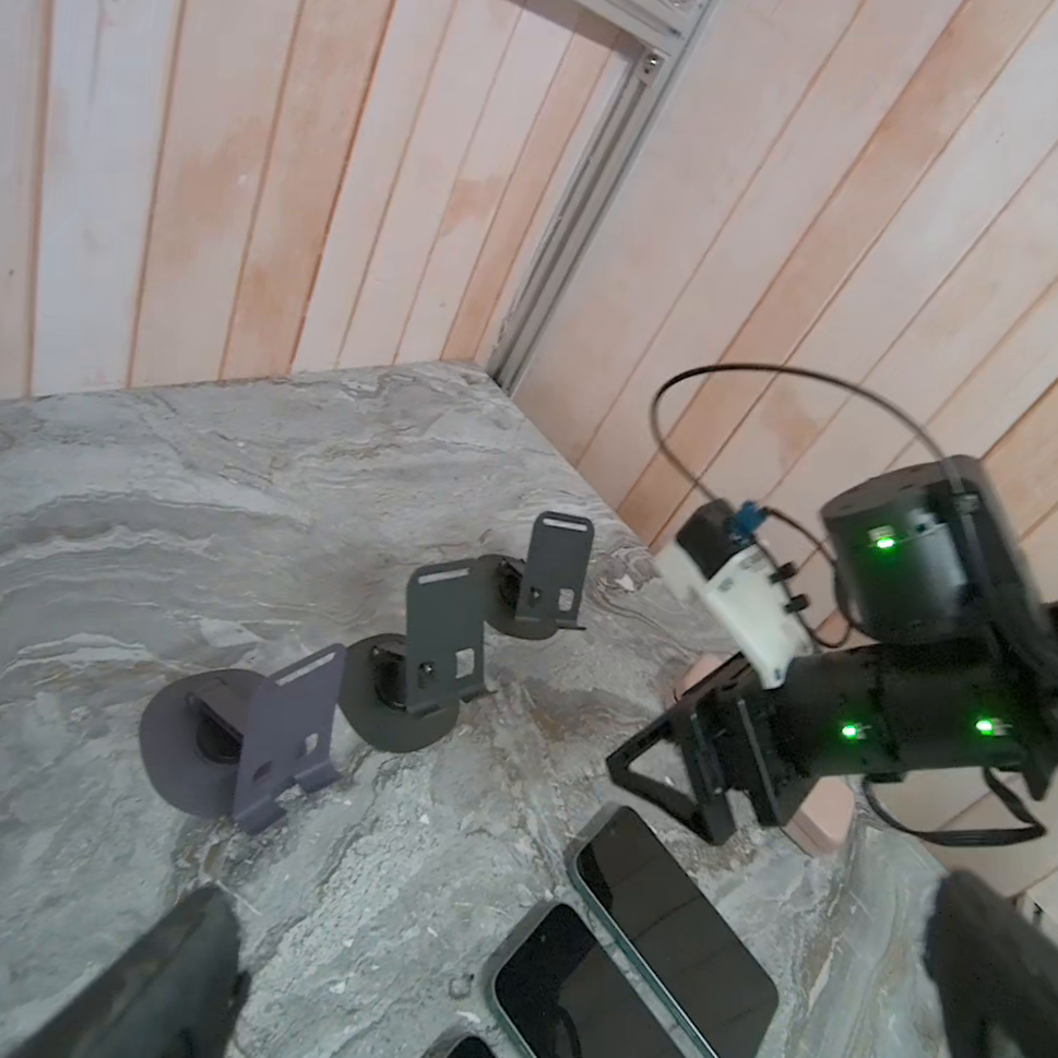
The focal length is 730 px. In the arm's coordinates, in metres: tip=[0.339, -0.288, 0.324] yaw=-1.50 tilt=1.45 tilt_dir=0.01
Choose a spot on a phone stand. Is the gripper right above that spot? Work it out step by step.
Phone stand: pixel (199, 740)
Going straight down, the gripper lands: below the image
Offset right in the image: about -0.077 m
Offset up in the image: about 0.214 m
Image right, in the arm's axes = (cos(yaw), sin(yaw)) = (cos(-1.50), sin(-1.50)) = (0.071, -0.997)
Image up, in the arm's axes = (-sin(yaw), cos(yaw)) = (0.997, 0.071)
Move = offset right * image right + offset up * image up = -0.077 * (0.071, -0.997) + 0.214 * (0.997, 0.071) = (0.208, 0.092) m
New position = tip + move = (0.339, -0.288) + (0.208, 0.092) = (0.547, -0.196) m
Length of the move = sqrt(0.208^2 + 0.092^2) = 0.227 m
Lined up (within 0.02 m)? 0.227 >= 0.02, so no
